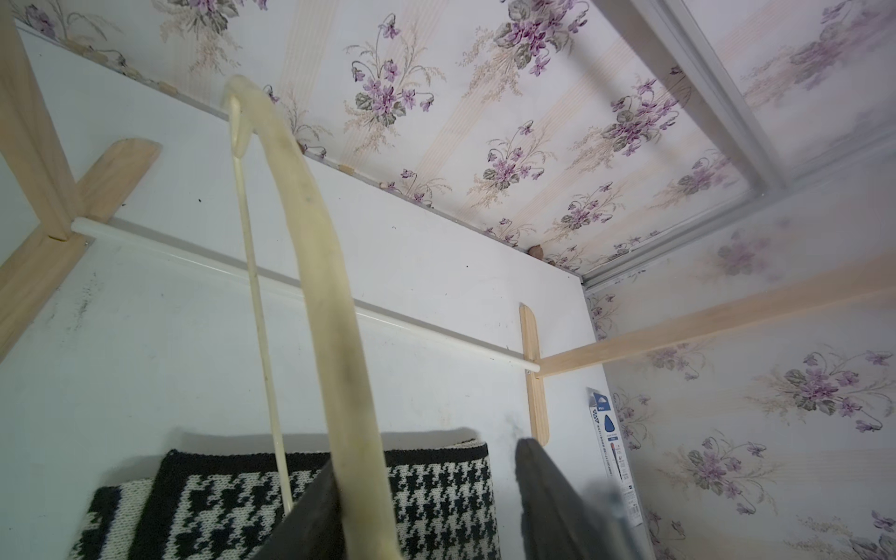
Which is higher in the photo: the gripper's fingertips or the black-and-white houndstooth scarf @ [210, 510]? The gripper's fingertips.
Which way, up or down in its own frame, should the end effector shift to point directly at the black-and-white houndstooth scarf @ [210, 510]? Down.
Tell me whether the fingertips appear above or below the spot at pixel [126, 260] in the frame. Below.
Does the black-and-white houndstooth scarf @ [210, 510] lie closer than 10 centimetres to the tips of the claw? No.
